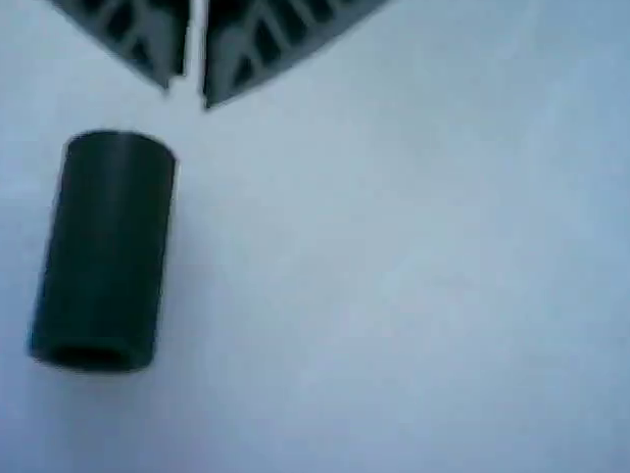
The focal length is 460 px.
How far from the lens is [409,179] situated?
267mm

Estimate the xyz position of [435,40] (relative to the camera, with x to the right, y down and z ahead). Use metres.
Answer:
(0.075, -0.122, 0.287)

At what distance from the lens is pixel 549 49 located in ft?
0.965

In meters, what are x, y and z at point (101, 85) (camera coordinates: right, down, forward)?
(-0.118, -0.083, 0.259)

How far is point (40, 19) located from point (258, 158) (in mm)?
146

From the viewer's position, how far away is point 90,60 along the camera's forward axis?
26.1 centimetres

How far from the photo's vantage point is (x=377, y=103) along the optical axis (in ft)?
0.900

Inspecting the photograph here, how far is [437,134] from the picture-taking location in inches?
10.80

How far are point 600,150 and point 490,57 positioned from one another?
0.090m

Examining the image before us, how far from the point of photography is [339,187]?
0.261m

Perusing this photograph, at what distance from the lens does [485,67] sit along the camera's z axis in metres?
0.286

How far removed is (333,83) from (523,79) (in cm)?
12.1

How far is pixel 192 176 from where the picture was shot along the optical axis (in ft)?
0.834

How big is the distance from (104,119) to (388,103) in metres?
0.160
